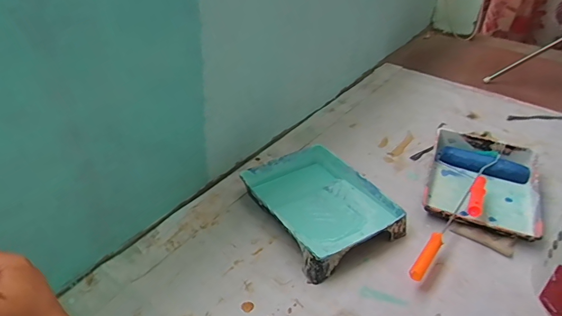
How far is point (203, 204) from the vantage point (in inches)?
39.60

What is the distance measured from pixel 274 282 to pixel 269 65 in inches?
24.24

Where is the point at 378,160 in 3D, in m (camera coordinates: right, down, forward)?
(0.283, 0.007, 1.167)

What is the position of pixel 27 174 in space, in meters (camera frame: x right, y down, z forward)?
(-0.412, 0.026, 0.652)

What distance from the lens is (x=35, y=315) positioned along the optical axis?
307 millimetres

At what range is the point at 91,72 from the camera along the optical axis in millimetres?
692

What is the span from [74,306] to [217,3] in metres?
0.748

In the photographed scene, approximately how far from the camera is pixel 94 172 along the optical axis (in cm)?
75.6

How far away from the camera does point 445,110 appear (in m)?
1.370

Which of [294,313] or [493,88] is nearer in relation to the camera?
[294,313]

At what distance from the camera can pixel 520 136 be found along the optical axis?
47.70 inches

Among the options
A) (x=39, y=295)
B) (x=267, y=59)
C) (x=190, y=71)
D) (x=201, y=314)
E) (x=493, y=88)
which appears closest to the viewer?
(x=39, y=295)

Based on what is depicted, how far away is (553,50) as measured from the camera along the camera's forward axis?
63.93 inches

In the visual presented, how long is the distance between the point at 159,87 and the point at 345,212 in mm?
500

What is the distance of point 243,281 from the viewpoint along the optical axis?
830 mm

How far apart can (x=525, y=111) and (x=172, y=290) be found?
50.16 inches

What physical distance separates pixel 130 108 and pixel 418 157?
2.609ft

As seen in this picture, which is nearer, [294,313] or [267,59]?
[294,313]

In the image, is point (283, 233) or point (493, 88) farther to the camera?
point (493, 88)

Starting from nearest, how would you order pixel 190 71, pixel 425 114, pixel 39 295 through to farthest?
1. pixel 39 295
2. pixel 190 71
3. pixel 425 114

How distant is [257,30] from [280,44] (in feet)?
0.323

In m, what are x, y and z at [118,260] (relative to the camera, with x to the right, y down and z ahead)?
(-0.348, 0.219, 0.859)

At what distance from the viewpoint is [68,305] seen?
0.766 metres
